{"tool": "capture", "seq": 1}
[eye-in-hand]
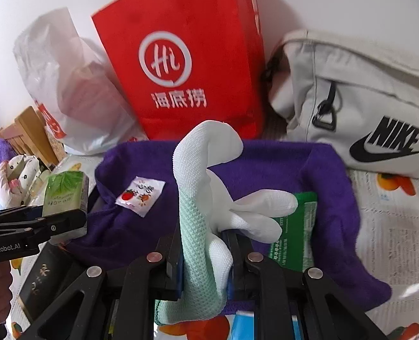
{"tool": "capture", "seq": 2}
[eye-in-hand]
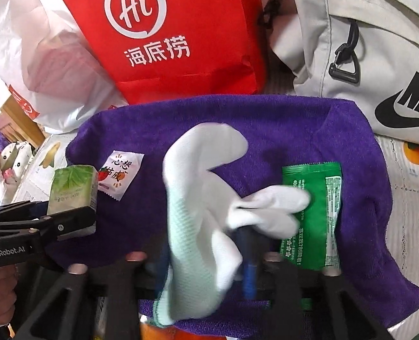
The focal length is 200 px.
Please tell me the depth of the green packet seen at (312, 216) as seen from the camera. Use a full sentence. In this image, the depth of the green packet seen at (312, 216) is roughly 0.135 meters.
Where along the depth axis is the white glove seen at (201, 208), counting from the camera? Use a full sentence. From the viewpoint of this photo, the white glove seen at (201, 208) is 0.099 meters away.
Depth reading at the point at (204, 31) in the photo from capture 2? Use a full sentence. The camera's distance to the point at (204, 31) in the photo from capture 2 comes out to 0.163 meters.
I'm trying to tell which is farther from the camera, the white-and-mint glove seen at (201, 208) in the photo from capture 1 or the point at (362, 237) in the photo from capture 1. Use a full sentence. Between the white-and-mint glove seen at (201, 208) in the photo from capture 1 and the point at (362, 237) in the photo from capture 1, the one lying at greater depth is the point at (362, 237) in the photo from capture 1.
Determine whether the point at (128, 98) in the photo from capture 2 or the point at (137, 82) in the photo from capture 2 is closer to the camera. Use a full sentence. Weighing the point at (128, 98) in the photo from capture 2 against the point at (137, 82) in the photo from capture 2 for camera distance, the nearer is the point at (137, 82) in the photo from capture 2.
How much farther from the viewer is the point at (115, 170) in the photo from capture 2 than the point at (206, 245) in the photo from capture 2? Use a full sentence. With the point at (206, 245) in the photo from capture 2 set to zero depth, the point at (115, 170) in the photo from capture 2 sits at 0.128 meters.
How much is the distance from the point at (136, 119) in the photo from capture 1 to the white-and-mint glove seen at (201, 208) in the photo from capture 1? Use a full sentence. The distance of the point at (136, 119) in the photo from capture 1 from the white-and-mint glove seen at (201, 208) in the photo from capture 1 is about 0.347 meters.
